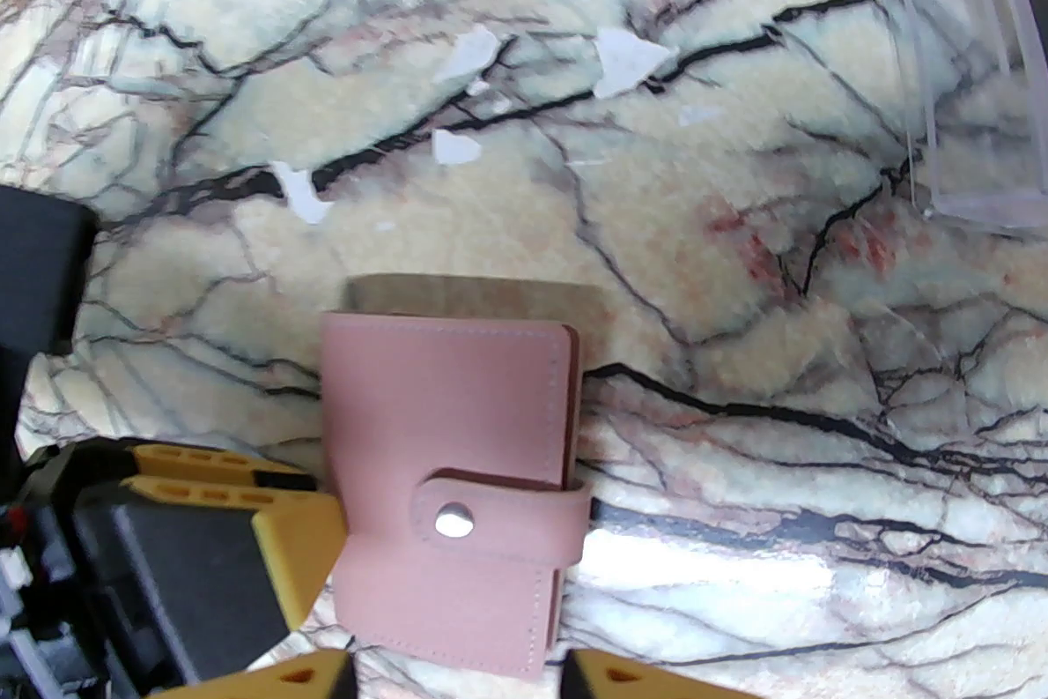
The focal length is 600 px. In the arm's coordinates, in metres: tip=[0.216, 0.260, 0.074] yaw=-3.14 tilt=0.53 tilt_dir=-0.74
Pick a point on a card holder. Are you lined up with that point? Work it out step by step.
Card holder: pixel (451, 420)
Spot straight below the gripper: (566, 505)
Offset right in the picture ≈ -0.033 m
Offset up in the picture ≈ 0.018 m
Picture right, in the arm's axes = (cos(yaw), sin(yaw)) = (cos(-3.14), sin(-3.14)) = (-1.000, -0.002)
Picture up, in the arm's axes = (-sin(yaw), cos(yaw)) = (0.002, -1.000)
Move = offset right × picture right + offset up × picture up = -0.033 × (-1.000, -0.002) + 0.018 × (0.002, -1.000) = (0.033, -0.018) m
Goal = tip + move = (0.216, 0.260) + (0.033, -0.018) = (0.249, 0.242) m
Length of the move = √(0.033² + (-0.018)²) = 0.038 m
Lined up (within 0.02 m)? 0.038 ≥ 0.02, so no
